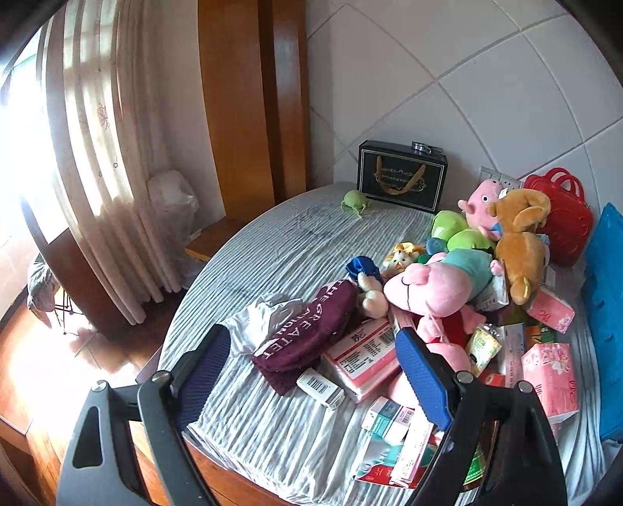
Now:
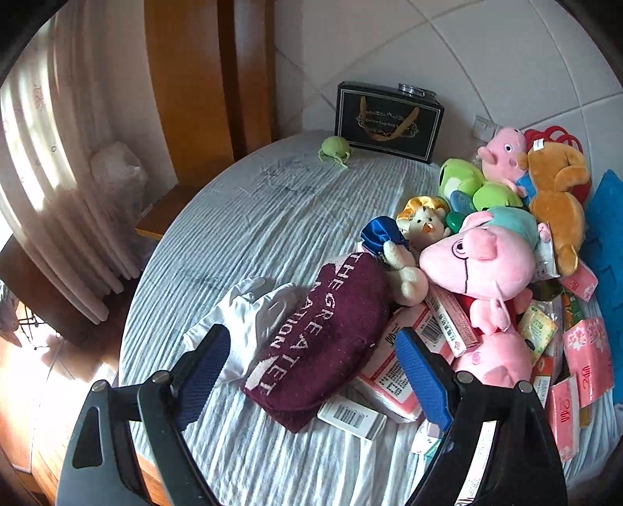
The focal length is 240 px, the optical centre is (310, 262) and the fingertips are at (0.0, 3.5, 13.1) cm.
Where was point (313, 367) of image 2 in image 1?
[298, 345]
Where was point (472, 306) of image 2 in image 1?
[419, 322]
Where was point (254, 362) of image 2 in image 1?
[263, 342]
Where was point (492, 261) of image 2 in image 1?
[424, 286]
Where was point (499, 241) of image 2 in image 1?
[432, 271]
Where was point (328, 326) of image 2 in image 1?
[314, 324]
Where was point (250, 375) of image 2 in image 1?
[259, 349]
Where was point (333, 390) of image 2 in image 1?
[304, 356]
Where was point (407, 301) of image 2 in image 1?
[369, 313]
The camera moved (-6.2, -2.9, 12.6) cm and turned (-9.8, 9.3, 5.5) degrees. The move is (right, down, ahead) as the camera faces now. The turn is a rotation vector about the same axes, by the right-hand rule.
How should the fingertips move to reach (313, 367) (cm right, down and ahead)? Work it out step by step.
Same point in image 1: (298, 345)
Lens distortion: small
Corrected for the turn = (298, 345) rotated by (9.8, -9.3, -5.5) degrees = (266, 305)
Shift in y = 305 − 367 = -62 px
Pixels from centre = 305 − 262 = 43 px
Depth = (focal length × move down − pixels from centre × move ahead) / shift = (240 × (-2.9) − 43 × 12.6) / (-62) = (-696 − 541.8) / (-62) = -1237.8 / (-62) = 20.0 cm
Right of the camera ≈ 0.3 cm
Down from the camera ≈ 9.4 cm
From the fingertips = (right, down, depth) − fingertips = (0.3, 9.4, 20.0) − (0.0, 3.5, 13.1) = (0.3, 5.9, 6.9) cm
Between the fingers? no
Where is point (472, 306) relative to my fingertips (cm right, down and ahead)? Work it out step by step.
Same point in image 1: (419, 322)
Lens distortion: too large to triangulate
Estimated depth ≈ 20.3 cm
Right of the camera ≈ 16.7 cm
Down from the camera ≈ 4.5 cm
From the fingertips = (right, down, depth) − fingertips = (16.7, 4.5, 20.3) − (0.0, 3.5, 13.1) = (16.7, 1.0, 7.2) cm
Between the fingers? no
